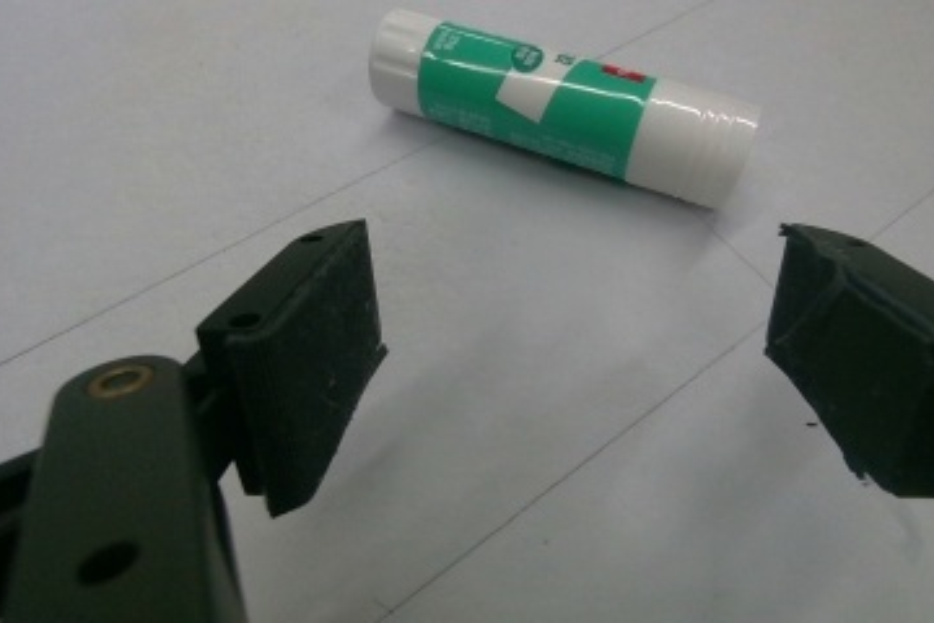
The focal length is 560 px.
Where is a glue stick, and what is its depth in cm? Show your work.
Pixel: (649, 131)
Edge pixels: (375, 47), (742, 159)
Span in pixels = sqrt((742 - 375)^2 + (159 - 47)^2) = 384 px
Real span: about 9.4 cm
Depth = focal length * real span / span in pixels = 560 * 9.4 / 384 = 13.7 cm
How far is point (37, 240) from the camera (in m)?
0.14
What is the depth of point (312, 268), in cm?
8.4
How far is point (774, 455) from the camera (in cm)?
11.7
